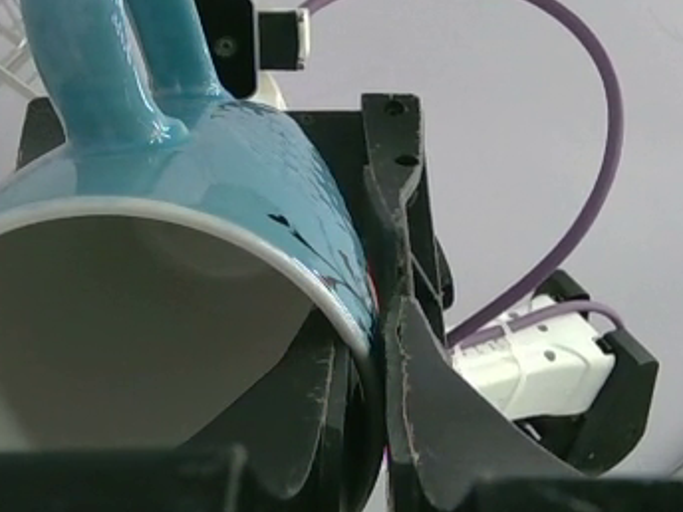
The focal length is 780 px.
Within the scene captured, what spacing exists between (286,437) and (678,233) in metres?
0.86

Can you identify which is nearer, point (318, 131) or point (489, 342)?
point (318, 131)

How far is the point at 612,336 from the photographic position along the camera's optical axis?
47.9 cm

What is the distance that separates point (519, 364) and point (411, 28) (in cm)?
50.8

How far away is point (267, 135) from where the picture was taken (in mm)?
153

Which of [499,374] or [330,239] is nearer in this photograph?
[330,239]

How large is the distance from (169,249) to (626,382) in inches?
14.92

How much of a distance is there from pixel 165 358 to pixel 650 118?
78.1 centimetres

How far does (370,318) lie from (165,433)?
0.07 m

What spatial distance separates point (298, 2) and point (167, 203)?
791 mm

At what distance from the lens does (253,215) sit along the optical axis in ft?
0.38

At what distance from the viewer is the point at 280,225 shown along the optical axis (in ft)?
0.39

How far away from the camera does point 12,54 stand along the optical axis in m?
0.87

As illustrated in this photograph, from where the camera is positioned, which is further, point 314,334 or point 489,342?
point 489,342

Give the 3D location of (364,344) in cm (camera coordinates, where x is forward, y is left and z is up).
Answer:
(11.7, -0.3, -1.3)

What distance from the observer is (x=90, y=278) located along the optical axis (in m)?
0.16

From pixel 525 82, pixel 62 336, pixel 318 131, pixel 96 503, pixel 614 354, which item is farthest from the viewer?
pixel 525 82

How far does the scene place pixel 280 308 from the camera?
0.17 m

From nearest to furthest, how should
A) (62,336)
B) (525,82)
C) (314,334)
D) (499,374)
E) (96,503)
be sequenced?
1. (96,503)
2. (314,334)
3. (62,336)
4. (499,374)
5. (525,82)

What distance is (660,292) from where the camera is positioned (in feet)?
2.82

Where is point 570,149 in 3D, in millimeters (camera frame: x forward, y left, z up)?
(848, -254, 118)

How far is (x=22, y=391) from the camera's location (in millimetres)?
151

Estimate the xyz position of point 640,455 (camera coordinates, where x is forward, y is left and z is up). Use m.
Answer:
(0.883, -0.340, -0.227)
